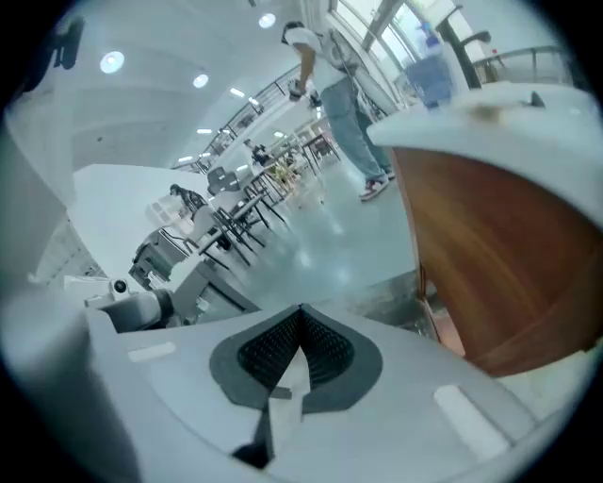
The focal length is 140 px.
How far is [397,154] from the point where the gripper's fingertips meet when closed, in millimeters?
302

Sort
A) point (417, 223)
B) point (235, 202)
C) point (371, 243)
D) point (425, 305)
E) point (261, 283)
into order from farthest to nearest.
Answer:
point (235, 202), point (261, 283), point (371, 243), point (425, 305), point (417, 223)

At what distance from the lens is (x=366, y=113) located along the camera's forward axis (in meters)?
0.862

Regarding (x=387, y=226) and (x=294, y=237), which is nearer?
(x=387, y=226)

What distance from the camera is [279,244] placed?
1.368 m

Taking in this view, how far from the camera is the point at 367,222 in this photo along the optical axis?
33.09 inches

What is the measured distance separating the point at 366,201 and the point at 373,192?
0.272ft

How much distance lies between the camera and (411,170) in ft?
0.667

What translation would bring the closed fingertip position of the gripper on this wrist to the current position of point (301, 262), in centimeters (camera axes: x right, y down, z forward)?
(0.2, 13.2, 82.4)

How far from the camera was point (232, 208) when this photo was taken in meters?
1.717

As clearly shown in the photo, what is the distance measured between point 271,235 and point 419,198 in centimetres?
158.5

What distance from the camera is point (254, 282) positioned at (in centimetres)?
107.8

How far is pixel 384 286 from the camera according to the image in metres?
0.518

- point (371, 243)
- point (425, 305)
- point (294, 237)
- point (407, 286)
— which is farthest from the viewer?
point (294, 237)

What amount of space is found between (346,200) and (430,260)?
1.038m

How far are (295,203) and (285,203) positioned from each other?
467 mm

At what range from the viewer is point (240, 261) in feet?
5.403

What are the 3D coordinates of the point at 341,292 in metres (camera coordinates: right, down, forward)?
(0.168, 0.252, 0.580)

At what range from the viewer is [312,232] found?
1.165 metres

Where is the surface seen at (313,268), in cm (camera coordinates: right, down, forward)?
(6.2, 19.8, 82.0)

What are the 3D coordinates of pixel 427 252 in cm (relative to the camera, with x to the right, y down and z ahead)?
(31.2, 4.4, 28.8)

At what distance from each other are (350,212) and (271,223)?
53.54 inches

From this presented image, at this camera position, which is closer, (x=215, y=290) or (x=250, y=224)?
(x=215, y=290)

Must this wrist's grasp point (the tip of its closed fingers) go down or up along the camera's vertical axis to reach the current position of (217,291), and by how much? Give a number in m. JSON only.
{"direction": "down", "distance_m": 0.188}

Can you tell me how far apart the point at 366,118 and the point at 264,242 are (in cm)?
158.9

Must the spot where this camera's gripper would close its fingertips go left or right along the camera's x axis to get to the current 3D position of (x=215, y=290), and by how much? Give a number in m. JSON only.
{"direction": "left", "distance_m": 0.365}
